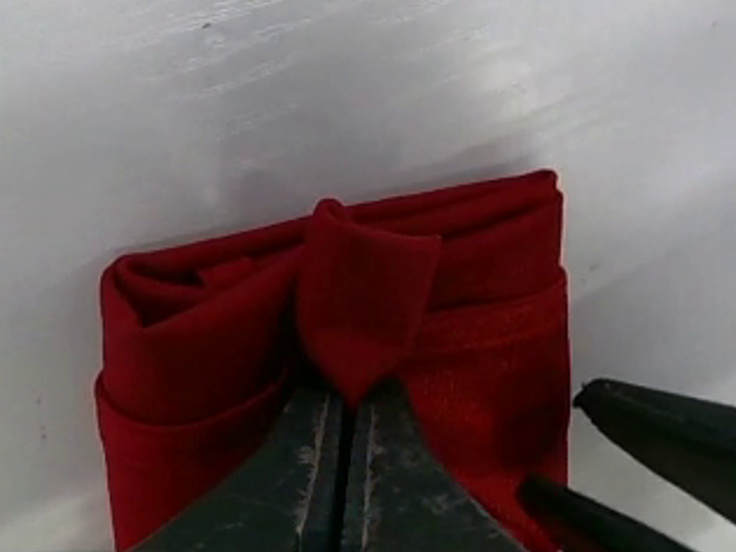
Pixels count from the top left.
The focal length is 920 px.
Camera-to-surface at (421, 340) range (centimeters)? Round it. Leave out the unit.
15
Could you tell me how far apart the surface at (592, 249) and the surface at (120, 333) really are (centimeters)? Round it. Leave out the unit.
9
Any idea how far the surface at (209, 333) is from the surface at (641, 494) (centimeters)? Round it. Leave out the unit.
12
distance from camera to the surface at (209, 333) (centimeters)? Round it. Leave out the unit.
13
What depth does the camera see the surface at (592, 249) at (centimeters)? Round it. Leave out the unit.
17
